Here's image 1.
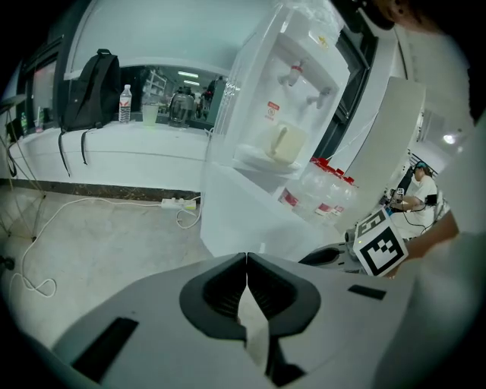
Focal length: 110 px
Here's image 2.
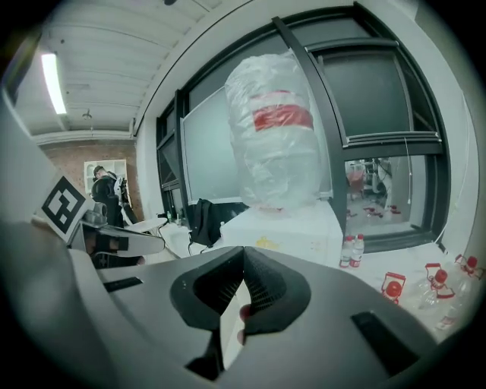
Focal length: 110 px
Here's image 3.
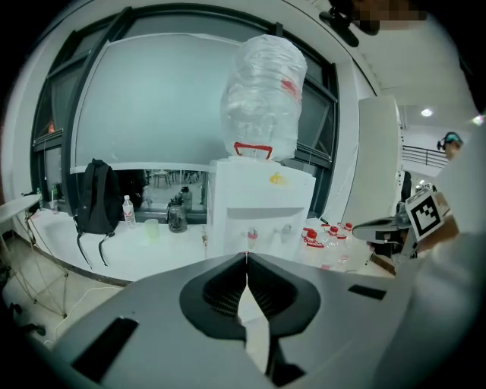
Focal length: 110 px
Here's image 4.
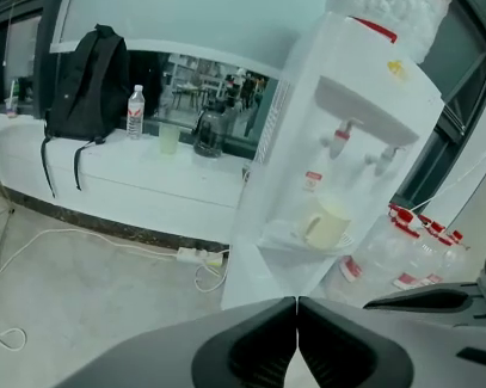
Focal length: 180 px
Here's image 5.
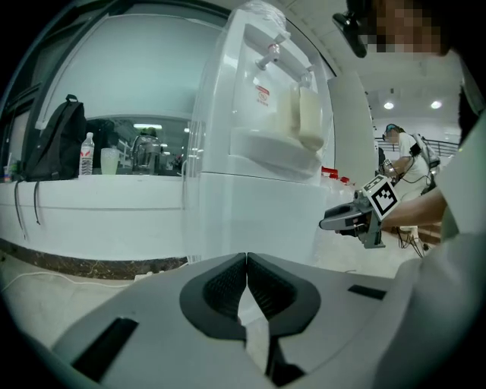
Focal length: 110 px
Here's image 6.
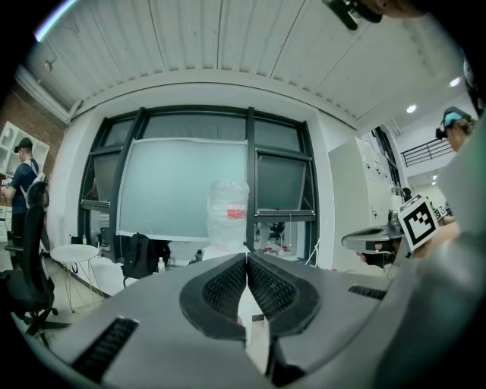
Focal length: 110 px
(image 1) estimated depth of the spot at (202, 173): 55.7 cm
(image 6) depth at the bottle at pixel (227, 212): 66.4 cm
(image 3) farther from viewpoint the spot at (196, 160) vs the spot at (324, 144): the spot at (324, 144)
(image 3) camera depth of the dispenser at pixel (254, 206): 26.2 cm
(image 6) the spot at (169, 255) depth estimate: 117.9 cm
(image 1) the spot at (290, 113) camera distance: 26.4 cm
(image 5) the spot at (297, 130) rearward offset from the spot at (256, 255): 3.7 cm
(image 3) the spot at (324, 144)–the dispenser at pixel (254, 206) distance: 147.6 cm
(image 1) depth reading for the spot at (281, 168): 31.0 cm
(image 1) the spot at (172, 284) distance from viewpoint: 5.1 cm
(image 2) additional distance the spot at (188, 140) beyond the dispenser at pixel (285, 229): 117.1 cm
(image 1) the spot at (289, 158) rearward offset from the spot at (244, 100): 6.4 cm
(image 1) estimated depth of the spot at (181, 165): 49.9 cm
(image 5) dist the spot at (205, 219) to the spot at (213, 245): 3.7 cm
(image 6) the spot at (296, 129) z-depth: 171.0 cm
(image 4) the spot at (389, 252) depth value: 49.8 cm
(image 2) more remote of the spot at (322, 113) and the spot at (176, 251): the spot at (176, 251)
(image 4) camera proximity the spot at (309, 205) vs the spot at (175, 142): the spot at (309, 205)
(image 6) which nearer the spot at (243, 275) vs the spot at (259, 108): the spot at (243, 275)
